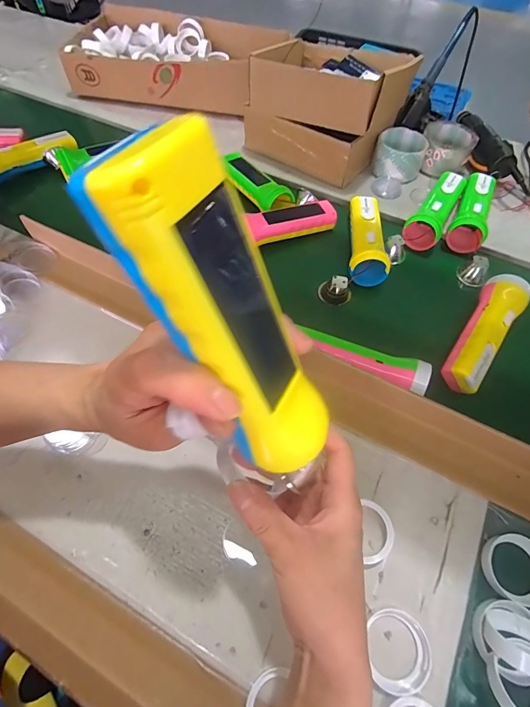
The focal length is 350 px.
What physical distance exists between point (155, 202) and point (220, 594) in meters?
0.33

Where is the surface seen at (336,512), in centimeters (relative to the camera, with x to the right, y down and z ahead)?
(4.4, 9.7, 21.5)

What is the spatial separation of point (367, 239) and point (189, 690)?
0.51 metres

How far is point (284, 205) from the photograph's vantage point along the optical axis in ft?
1.76

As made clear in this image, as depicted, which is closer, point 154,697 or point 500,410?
point 154,697

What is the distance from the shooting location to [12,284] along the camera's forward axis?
1.500ft

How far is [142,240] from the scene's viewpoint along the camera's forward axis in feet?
0.32

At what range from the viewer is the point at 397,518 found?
0.34 meters

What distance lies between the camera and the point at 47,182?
2.007ft

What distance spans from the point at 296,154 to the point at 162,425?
22.63 inches

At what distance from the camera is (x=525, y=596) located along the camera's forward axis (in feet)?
0.99

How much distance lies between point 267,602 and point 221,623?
4.2cm

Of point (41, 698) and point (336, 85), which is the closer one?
point (41, 698)

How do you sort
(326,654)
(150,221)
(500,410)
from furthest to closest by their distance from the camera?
(500,410) → (326,654) → (150,221)

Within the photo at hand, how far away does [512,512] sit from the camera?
0.34m

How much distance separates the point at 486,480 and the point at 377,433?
0.11 meters

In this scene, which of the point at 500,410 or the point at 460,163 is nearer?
the point at 500,410

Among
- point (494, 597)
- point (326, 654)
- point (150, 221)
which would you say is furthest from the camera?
point (494, 597)

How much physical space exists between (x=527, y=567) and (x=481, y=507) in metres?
0.06

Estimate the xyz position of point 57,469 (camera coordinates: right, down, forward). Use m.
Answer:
(-0.210, 0.118, 0.359)

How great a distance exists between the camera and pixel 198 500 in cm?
34.7

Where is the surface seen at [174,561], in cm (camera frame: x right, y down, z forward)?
(-8.2, 18.9, 32.2)

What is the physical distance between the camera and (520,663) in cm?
26.0
